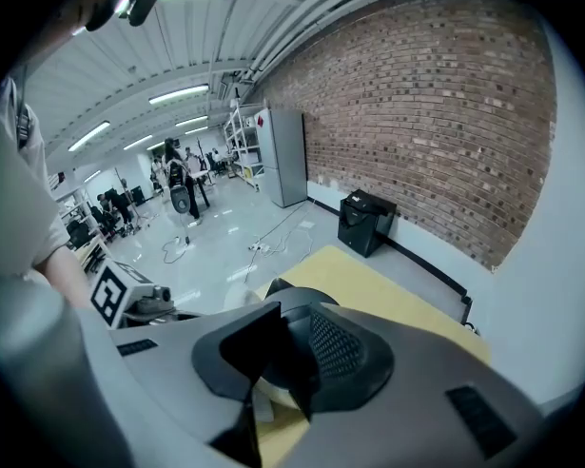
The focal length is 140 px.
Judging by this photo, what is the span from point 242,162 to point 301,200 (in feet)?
7.843

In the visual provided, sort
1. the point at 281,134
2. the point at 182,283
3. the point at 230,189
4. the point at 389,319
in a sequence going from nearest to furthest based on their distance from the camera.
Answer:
the point at 389,319, the point at 182,283, the point at 281,134, the point at 230,189

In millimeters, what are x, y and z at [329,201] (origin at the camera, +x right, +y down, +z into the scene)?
(573, -508, 2158)

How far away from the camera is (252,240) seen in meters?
1.844

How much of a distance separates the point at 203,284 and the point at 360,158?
2180 millimetres

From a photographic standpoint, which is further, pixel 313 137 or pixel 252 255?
pixel 313 137

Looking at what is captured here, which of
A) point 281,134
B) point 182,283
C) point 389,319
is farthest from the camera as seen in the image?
point 281,134

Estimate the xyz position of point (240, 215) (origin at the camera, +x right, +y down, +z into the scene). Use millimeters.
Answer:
(-916, -324, 2436)

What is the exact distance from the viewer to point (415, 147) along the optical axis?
877 millimetres

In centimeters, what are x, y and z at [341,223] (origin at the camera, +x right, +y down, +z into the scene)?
(52.6, -11.6, 148.2)

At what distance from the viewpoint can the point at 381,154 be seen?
3.871 ft

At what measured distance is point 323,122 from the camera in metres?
1.618

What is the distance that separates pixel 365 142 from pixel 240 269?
74.85 inches

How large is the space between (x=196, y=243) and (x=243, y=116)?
287.6cm

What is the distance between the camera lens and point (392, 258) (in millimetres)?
1323

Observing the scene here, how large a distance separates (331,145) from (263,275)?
180.6 cm

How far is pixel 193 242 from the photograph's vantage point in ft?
6.391

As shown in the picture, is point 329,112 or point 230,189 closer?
point 329,112

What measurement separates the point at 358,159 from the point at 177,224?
10.809ft

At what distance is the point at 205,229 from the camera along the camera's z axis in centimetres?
219.9

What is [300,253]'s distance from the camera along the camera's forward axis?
156.1cm

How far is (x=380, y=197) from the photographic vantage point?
54.70 inches

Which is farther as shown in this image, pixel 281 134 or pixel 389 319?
pixel 281 134
